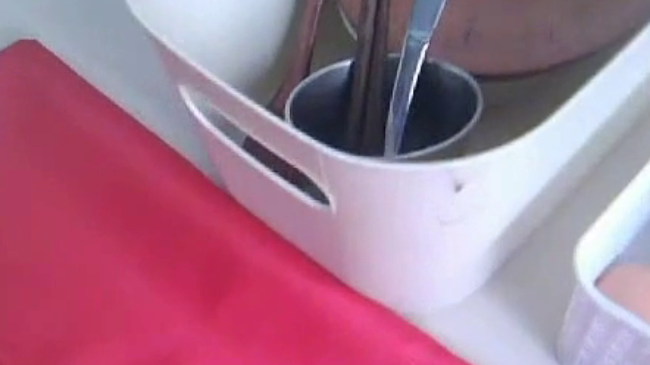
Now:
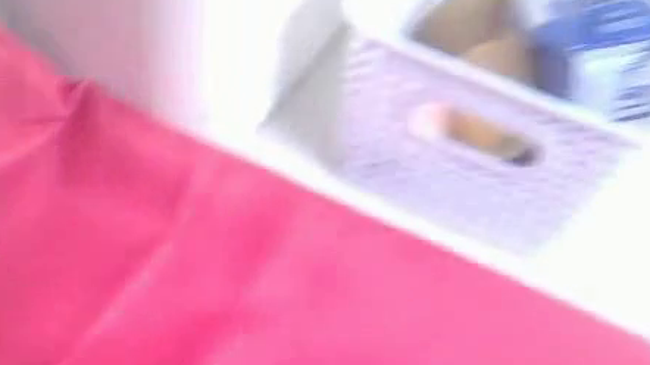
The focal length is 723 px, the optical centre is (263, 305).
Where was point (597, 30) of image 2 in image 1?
out of view
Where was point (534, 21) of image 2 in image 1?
out of view
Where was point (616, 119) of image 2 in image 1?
out of view
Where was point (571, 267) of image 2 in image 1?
out of view
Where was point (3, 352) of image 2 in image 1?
out of view
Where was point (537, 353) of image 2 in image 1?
out of view
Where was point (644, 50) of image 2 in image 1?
out of view
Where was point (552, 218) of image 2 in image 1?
out of view
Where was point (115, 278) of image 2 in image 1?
out of view
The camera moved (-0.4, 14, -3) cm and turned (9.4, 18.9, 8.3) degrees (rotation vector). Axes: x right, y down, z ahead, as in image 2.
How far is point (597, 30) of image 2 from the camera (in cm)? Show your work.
Match in image 1: out of view, so can't triangulate
Estimated depth ≈ 31.3 cm
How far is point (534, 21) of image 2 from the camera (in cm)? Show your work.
Match in image 1: out of view, so can't triangulate
Estimated depth ≈ 33.5 cm
